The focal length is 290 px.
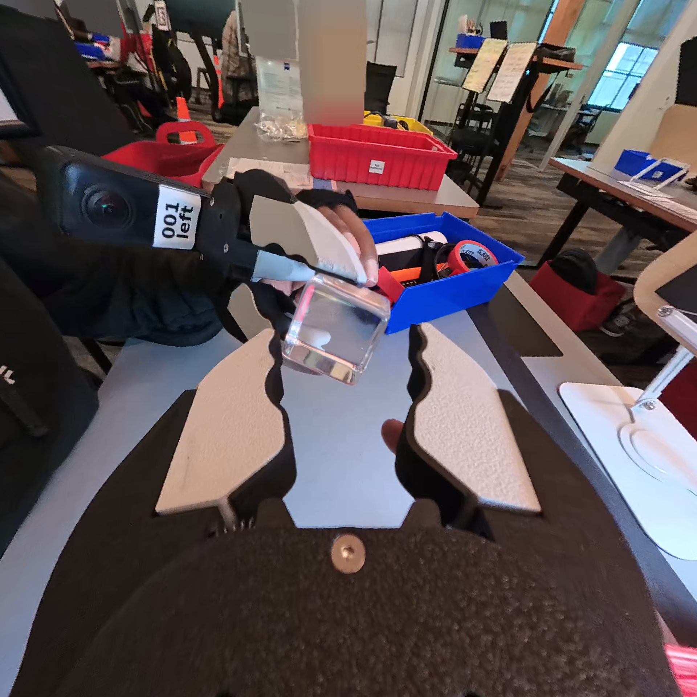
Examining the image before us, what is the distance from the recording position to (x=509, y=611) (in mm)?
43

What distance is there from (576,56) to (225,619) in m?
6.689

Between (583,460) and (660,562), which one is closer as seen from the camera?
(660,562)

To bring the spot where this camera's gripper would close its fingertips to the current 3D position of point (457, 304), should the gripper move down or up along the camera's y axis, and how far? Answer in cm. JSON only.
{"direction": "up", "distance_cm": 7.2}

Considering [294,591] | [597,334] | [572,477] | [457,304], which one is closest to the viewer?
[294,591]

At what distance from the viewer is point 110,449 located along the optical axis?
30.6 centimetres

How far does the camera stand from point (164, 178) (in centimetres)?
18.8

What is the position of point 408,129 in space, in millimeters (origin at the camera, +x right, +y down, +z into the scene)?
(245, -888, 1184)

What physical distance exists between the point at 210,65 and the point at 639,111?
4894mm

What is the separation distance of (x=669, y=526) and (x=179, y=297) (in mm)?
621

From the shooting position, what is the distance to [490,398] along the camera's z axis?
8.6cm

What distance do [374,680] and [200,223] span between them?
9.76 inches

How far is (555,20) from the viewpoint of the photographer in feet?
10.095

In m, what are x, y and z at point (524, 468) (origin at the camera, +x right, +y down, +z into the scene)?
(0.040, 0.028, 0.067)

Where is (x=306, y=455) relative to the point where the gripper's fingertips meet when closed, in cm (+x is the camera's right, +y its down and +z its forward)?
(-4.7, 12.9, 18.5)

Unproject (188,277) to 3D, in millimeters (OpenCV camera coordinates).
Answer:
(-187, -83, 343)

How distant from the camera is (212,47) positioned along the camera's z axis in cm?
375.7

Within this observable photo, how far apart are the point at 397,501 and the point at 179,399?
0.282 m

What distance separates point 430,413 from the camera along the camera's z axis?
0.268ft

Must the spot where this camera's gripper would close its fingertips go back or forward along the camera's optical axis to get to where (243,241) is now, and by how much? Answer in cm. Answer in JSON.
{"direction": "forward", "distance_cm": 4.5}

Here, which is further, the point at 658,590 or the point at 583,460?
the point at 583,460

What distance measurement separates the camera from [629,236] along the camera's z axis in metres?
1.746

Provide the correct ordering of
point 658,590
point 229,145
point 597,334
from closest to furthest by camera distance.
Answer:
point 658,590, point 229,145, point 597,334

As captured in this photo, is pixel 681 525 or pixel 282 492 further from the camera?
pixel 681 525

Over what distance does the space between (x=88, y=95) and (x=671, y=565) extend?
5.081 feet

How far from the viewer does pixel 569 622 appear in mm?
42

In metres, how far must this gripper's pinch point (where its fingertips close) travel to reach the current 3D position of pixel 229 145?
1.103
